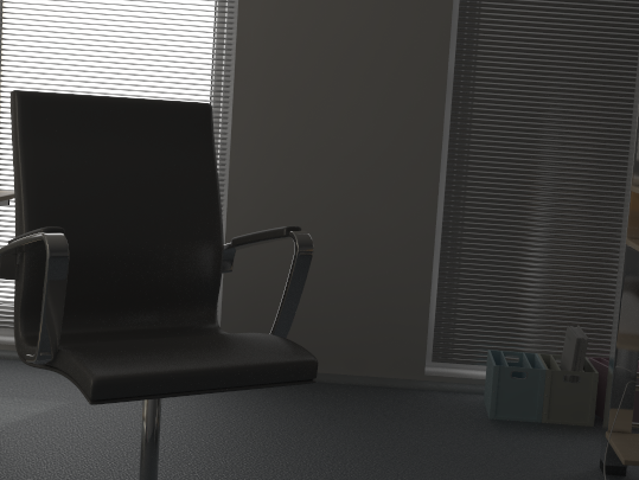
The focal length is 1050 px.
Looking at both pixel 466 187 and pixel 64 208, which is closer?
pixel 64 208

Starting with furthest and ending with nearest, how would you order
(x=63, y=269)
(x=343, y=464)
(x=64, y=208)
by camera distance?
(x=343, y=464)
(x=64, y=208)
(x=63, y=269)

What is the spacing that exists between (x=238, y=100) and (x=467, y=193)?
94 cm

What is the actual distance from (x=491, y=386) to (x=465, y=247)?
603 millimetres

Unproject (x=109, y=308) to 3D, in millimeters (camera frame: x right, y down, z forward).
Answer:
(-489, 160, 2496)

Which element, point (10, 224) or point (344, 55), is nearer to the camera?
point (344, 55)

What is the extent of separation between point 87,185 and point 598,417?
2189 millimetres

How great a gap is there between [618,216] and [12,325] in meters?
2.44

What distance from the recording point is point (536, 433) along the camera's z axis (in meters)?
3.56

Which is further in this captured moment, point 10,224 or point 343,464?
point 10,224

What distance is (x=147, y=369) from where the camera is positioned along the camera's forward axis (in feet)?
6.68

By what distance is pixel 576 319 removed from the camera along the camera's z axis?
13.3 ft

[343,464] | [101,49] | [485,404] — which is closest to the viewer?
[343,464]

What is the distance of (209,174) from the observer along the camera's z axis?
2.61 m

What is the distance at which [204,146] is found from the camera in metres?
2.62

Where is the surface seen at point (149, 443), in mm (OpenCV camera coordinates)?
(-374, 451, 2364)

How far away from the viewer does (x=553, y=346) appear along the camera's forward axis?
4.08m

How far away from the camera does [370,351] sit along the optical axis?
4063 millimetres

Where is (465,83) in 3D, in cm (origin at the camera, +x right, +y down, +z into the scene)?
(56, -60, 398)

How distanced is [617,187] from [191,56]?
5.70 feet

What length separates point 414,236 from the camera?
400 centimetres

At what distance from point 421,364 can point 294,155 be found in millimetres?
939

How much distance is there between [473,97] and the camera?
3.99 metres
